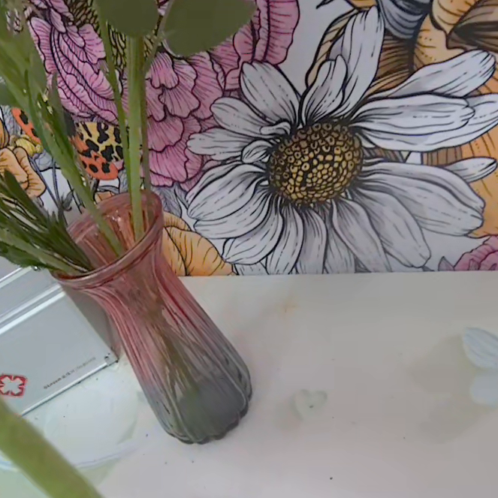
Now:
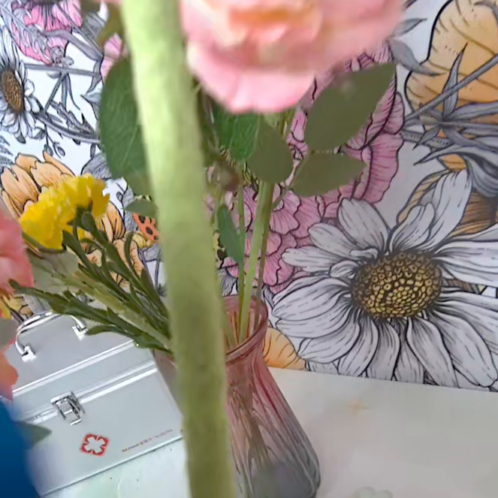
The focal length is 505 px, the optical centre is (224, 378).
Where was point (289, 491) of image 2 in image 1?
[218, 406]
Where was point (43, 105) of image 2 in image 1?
out of view
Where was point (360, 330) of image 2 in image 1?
[283, 222]
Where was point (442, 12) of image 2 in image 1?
out of view
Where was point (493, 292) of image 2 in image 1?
[418, 158]
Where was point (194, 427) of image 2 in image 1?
moved
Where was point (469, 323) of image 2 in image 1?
[396, 198]
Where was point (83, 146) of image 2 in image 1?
out of view
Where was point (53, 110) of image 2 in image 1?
out of view
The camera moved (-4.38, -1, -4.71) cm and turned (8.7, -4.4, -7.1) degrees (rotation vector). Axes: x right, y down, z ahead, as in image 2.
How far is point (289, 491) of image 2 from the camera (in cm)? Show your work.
Same point in image 1: (218, 406)
Lens distortion: small, but non-square pixels can throw off triangulation
Depth by eye ≈ 52.0 cm
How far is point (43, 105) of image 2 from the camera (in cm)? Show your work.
Same point in image 1: out of view, so can't triangulate
Depth by eye ≈ 67.2 cm
